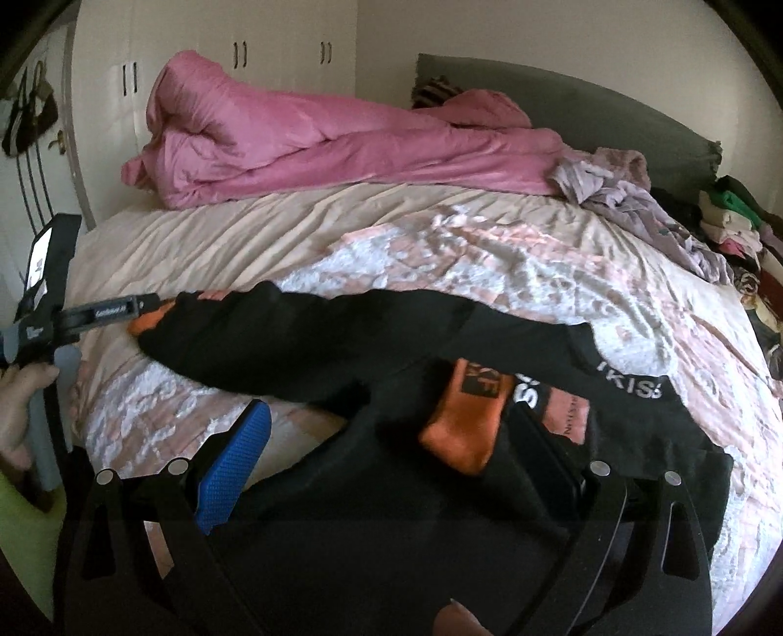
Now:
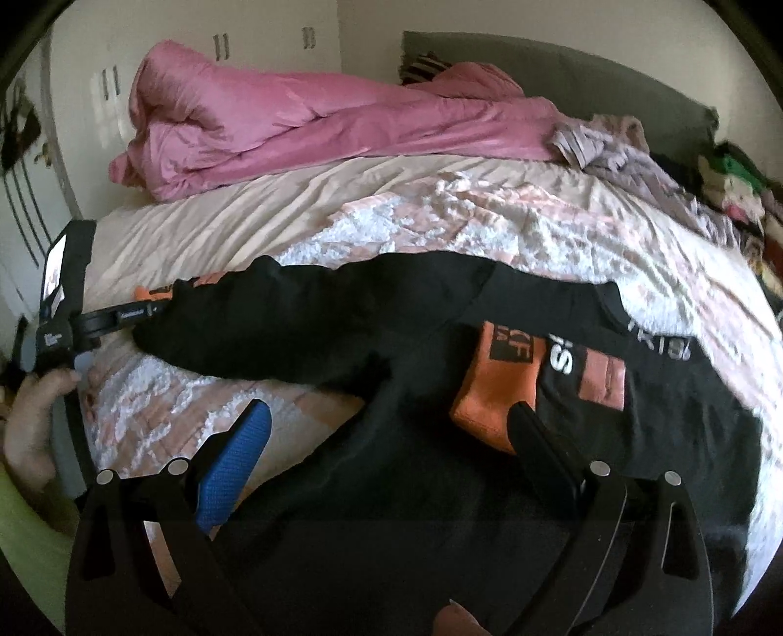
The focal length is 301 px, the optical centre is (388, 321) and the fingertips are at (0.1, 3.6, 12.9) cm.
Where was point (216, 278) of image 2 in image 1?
[220, 295]
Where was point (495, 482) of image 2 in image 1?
[454, 498]
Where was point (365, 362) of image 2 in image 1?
[349, 386]
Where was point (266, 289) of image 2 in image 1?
[266, 312]
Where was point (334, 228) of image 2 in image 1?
[333, 258]
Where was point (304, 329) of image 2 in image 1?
[297, 352]
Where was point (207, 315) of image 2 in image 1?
[209, 329]
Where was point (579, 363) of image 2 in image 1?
[542, 400]
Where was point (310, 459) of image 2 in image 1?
[297, 466]
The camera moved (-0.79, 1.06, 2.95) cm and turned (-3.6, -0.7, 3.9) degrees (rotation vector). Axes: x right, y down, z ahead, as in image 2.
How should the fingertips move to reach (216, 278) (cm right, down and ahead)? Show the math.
Same point in image 1: (220, 295)
Lens distortion: too large to triangulate
Depth ~ 27.8 cm
Right of the camera ~ -18.2 cm
Down from the camera ~ -4.6 cm
Offset = (right, down, depth) - fingertips = (-18.2, -4.6, 27.8) - (0.1, 3.6, 12.9) = (-18.3, -8.2, 14.9) cm
Would the fingertips close on that exact spot? no
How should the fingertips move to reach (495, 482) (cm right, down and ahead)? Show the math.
Same point in image 1: (454, 498)
Lens distortion: too large to triangulate
Depth ~ 14.0 cm
Right of the camera ~ 5.8 cm
Down from the camera ~ 8.9 cm
Offset = (right, down, depth) - fingertips = (5.8, 8.9, 14.0) - (0.1, 3.6, 12.9) = (5.7, 5.3, 1.1) cm
Would the fingertips close on that exact spot? no
